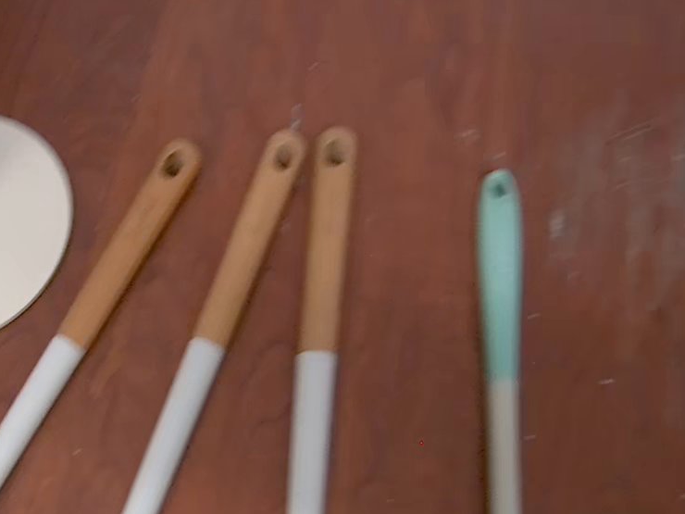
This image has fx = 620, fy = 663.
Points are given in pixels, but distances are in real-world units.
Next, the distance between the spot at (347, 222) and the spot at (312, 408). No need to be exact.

96 mm

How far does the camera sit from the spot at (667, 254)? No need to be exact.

378 mm

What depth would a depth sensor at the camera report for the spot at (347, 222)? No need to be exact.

340 mm

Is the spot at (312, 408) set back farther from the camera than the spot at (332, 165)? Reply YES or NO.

NO

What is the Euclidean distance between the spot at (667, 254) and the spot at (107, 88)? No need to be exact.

318 mm

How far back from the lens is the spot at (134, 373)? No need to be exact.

292 mm

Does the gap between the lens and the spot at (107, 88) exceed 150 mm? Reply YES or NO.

YES

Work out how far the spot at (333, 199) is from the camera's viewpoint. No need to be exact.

340 mm

